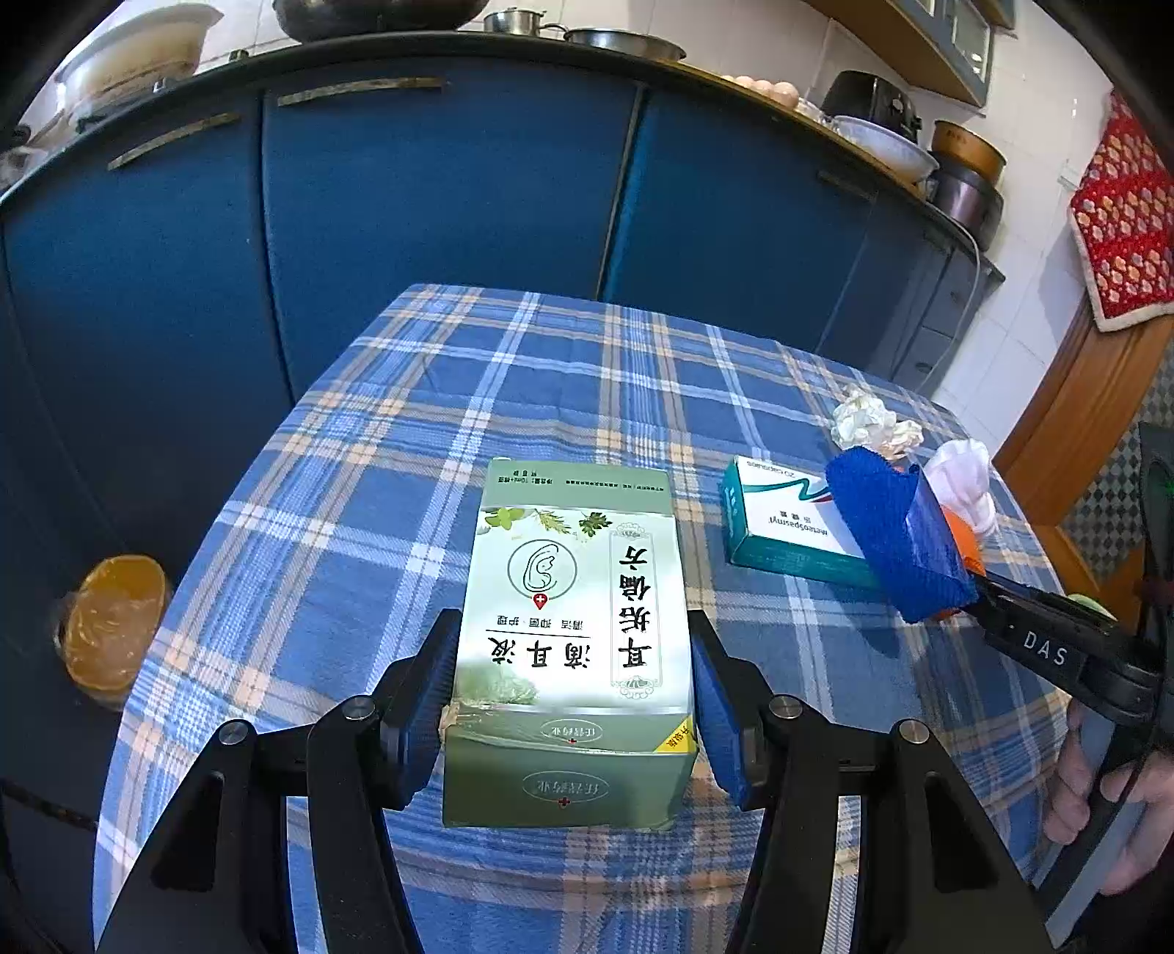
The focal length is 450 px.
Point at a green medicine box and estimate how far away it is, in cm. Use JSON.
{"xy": [569, 720], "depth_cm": 9.1}
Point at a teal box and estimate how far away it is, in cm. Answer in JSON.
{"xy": [784, 525], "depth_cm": 17.3}
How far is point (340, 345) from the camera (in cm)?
43.3
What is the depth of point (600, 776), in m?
0.086
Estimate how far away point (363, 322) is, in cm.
42.6
